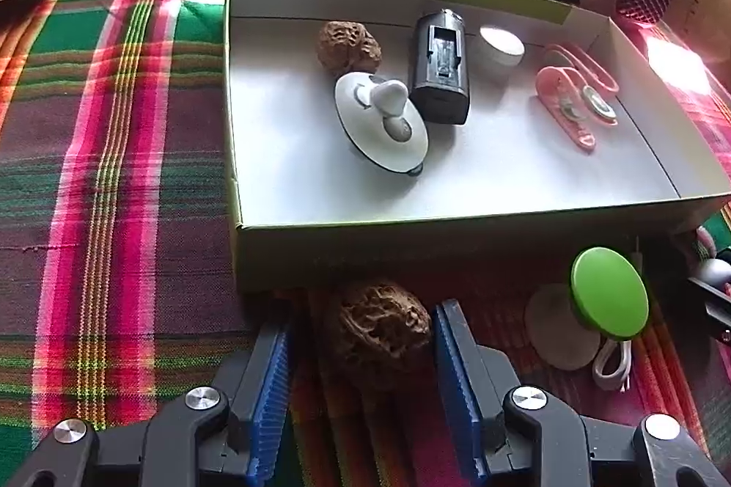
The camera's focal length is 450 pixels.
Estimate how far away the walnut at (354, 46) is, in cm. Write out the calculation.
Real size ≈ 2.6 cm
Endpoints: (316, 51), (378, 43)
Size in the image = √((378 - 316)² + (51 - 43)²) = 63 px
Distance = focal length × real size / size in the image = 450 × 2.6 / 63 = 18.6 cm
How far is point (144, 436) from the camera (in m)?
0.070
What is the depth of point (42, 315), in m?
0.108
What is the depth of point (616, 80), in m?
0.256
